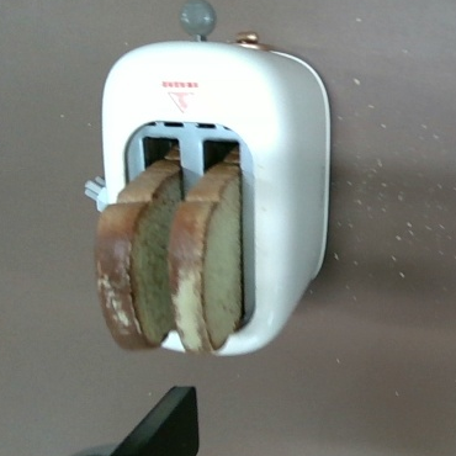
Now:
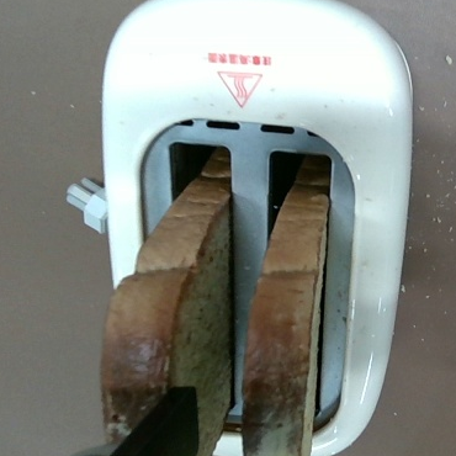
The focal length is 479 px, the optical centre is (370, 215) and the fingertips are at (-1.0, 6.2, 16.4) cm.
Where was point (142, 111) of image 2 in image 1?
[124, 118]
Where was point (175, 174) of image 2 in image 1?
[148, 158]
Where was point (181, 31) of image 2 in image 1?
[146, 69]
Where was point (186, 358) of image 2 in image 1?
[144, 252]
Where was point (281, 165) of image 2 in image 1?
[211, 149]
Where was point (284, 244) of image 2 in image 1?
[200, 187]
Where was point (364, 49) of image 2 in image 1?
[253, 76]
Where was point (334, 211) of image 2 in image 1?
[244, 177]
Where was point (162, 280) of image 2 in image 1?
[129, 205]
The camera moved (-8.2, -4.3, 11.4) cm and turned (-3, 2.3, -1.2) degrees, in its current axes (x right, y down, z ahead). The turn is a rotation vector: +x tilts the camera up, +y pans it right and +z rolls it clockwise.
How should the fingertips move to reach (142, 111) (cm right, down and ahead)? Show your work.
In image 1: (124, 118)
Lens distortion: small
Corrected for the turn = (124, 118) rotated by (3, -2.3, 1.2) degrees = (98, 84)
Disparity in x = 98 - 142 = -44 px
Pixels from centre = 98 - 370 = -272 px
Depth = (focal length * move right - pixels from centre * move ahead) / disparity = (479 * (-8.2) - (-272) * 11.4) / (-44) = (-3927.8 - (-3100.8)) / (-44) = -827 / (-44) = 18.8 cm
Right of the camera = (x - centre x) * depth / focal length = (142 - 370) * 18.8 / 479 = -8.9 cm
Down from the camera = (y - centre y) * depth / focal length = (111 - 215) * 18.8 / 479 = -4.1 cm
From the fingertips = (right, down, depth) - fingertips = (-8.9, -4.1, 18.8) - (-1.0, 6.2, 16.4) = (-7.9, -10.3, 2.4) cm
Would the fingertips close on that exact spot? no
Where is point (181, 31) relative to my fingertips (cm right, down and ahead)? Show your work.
In image 1: (146, 69)
Lens distortion: small
Corrected for the turn = (146, 69) rotated by (3, -2.3, 1.2) degrees = (121, 33)
Disparity in x = 121 - 181 = -60 px
Pixels from centre = 121 - 370 = -249 px
Depth = (focal length * move right - pixels from centre * move ahead) / disparity = (479 * (-8.2) - (-249) * 11.4) / (-60) = (-3927.8 - (-2838.6)) / (-60) = -1089.2 / (-60) = 18.2 cm
Right of the camera = (x - centre x) * depth / focal length = (181 - 370) * 18.2 / 479 = -7.2 cm
Down from the camera = (y - centre y) * depth / focal length = (31 - 215) * 18.2 / 479 = -7.0 cm
From the fingertips = (right, down, depth) - fingertips = (-7.2, -7.0, 18.2) - (-1.0, 6.2, 16.4) = (-6.2, -13.2, 1.8) cm
Would the fingertips close on that exact spot? no
